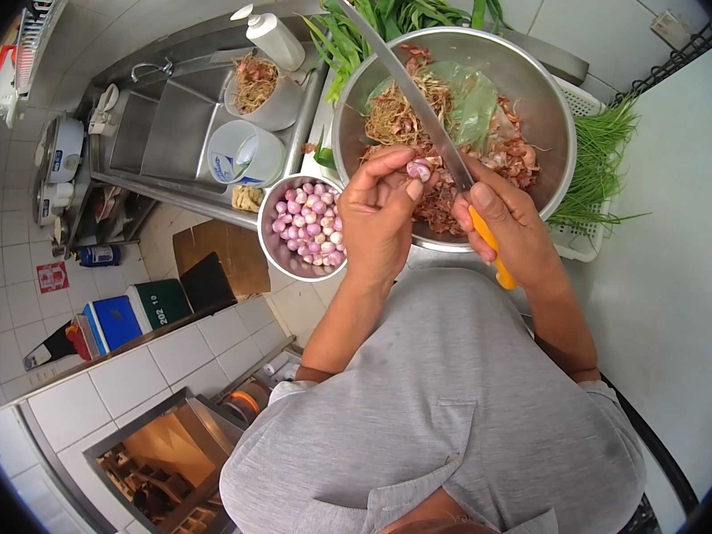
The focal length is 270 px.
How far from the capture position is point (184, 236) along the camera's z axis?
1744 mm

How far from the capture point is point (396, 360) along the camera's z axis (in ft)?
0.933

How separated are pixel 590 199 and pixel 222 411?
4.324 feet

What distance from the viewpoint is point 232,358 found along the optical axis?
1165mm

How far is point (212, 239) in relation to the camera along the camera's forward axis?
1.672 meters

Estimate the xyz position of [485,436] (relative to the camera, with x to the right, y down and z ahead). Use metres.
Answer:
(0.102, 0.137, 0.169)

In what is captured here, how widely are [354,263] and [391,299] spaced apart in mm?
149

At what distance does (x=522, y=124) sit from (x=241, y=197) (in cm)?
64.9

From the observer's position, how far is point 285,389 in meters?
0.330

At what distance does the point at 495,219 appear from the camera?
194 mm

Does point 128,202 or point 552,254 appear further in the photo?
point 128,202

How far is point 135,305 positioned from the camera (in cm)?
138.8

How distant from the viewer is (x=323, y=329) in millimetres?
362

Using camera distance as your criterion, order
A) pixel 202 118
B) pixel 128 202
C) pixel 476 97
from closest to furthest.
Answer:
pixel 476 97, pixel 202 118, pixel 128 202

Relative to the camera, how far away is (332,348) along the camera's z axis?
14.33 inches

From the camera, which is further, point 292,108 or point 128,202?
point 128,202

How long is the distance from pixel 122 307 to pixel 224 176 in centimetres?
159.7

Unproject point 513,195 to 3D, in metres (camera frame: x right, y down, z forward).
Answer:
(0.134, -0.060, 0.199)

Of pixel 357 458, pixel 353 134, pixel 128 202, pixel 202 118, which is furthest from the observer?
pixel 128 202

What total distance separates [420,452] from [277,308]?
1.507 meters

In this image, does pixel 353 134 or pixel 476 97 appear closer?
pixel 476 97

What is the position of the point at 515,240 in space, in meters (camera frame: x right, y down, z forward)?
(0.129, -0.020, 0.193)

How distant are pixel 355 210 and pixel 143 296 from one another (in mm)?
1863
